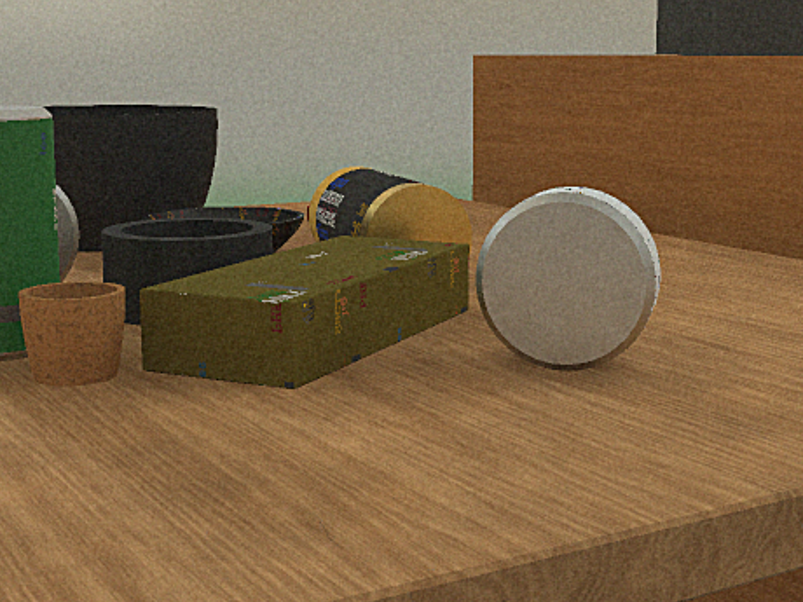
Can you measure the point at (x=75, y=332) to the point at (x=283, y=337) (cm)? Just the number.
9
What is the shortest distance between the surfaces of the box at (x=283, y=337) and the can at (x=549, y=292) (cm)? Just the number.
5
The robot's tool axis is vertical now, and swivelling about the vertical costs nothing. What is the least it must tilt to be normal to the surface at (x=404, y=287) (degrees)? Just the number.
90
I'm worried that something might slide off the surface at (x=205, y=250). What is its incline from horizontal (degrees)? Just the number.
90
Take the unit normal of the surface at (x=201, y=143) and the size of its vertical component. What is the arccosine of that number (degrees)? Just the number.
85
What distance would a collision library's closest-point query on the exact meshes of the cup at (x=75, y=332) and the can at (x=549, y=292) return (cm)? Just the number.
16
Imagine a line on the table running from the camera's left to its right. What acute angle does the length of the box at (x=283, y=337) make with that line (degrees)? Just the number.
64
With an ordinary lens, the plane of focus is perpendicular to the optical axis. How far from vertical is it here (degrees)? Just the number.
11
